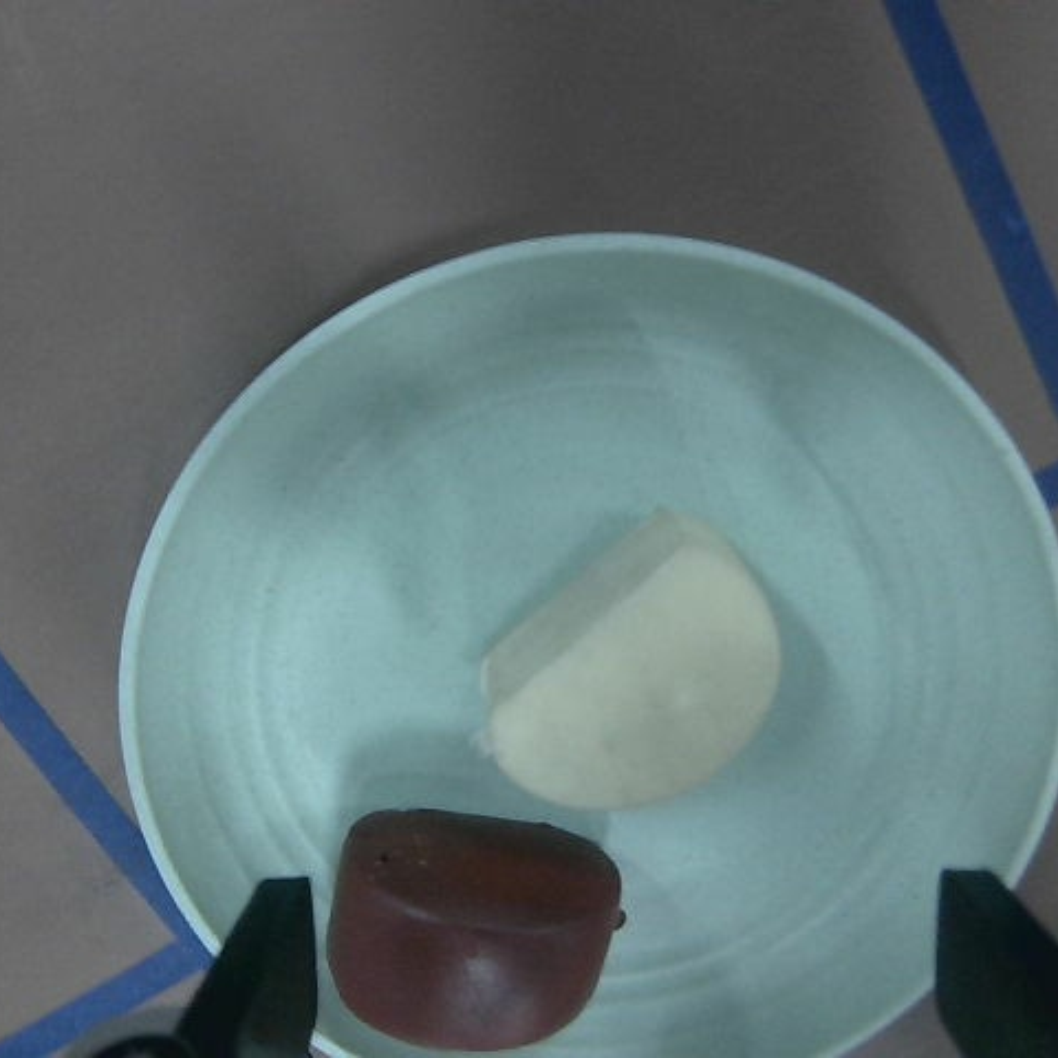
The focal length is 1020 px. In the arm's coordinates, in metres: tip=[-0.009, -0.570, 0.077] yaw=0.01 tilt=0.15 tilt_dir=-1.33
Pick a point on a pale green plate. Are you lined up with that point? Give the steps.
Pale green plate: at (428, 463)
Going straight down, the gripper lands at: (592, 761)
Offset right in the image ~ -0.032 m
Offset up in the image ~ 0.055 m
Image right, in the arm's axes = (cos(yaw), sin(yaw)) = (cos(0.01), sin(0.01)) = (1.000, 0.010)
Image up, in the arm's axes = (-sin(yaw), cos(yaw)) = (-0.010, 1.000)
Move = offset right * image right + offset up * image up = -0.032 * (1.000, 0.010) + 0.055 * (-0.010, 1.000) = (-0.033, 0.055) m
Goal = tip + move = (-0.009, -0.570) + (-0.033, 0.055) = (-0.042, -0.515) m
Distance to move = sqrt((-0.033)**2 + 0.055**2) = 0.064 m
Lined up (within 0.02 m)? 0.064 >= 0.02, so no
